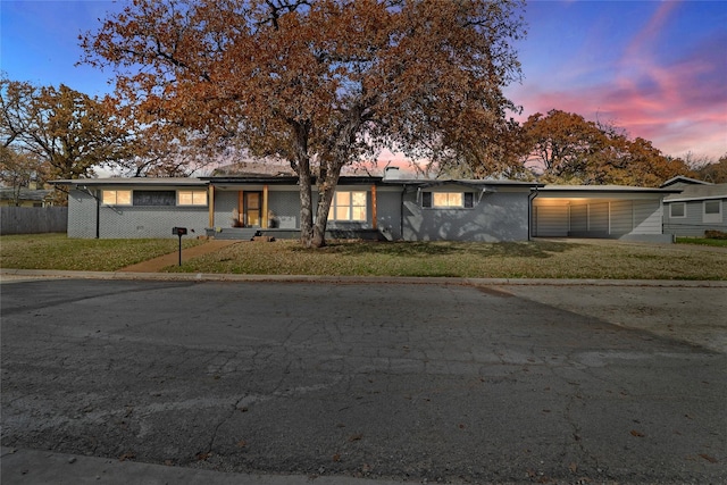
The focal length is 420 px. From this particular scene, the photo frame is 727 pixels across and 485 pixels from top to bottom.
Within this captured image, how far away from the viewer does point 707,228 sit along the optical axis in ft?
91.1

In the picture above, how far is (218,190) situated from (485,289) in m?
16.5

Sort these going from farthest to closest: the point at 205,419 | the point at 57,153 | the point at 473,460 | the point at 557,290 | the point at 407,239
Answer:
the point at 57,153 > the point at 407,239 > the point at 557,290 > the point at 205,419 > the point at 473,460

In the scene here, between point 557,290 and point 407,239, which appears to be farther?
point 407,239

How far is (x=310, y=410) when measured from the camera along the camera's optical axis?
132 inches

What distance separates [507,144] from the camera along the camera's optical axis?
48.9 ft

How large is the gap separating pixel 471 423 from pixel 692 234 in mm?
33398

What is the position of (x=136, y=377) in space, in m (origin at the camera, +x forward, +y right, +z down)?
(4.04, -2.17, 1.30)

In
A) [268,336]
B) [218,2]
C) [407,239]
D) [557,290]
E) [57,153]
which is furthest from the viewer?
[57,153]

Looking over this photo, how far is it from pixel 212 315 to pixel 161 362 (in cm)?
247

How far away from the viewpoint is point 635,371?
4355mm

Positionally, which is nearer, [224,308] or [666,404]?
[666,404]

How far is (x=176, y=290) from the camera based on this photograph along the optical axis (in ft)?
31.9

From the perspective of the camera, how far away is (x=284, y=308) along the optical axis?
7543 millimetres

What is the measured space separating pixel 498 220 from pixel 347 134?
11.8 meters

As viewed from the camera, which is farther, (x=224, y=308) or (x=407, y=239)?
(x=407, y=239)

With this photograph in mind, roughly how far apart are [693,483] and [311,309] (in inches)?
226

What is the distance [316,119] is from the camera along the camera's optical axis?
1270 cm

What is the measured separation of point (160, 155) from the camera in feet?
105

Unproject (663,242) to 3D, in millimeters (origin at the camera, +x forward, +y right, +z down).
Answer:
(23516, 16772, 0)

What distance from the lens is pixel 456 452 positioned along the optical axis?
276cm

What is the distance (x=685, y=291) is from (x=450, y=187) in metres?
13.1

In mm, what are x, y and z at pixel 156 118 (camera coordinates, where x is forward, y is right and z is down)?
(13336, -6563, -3920)
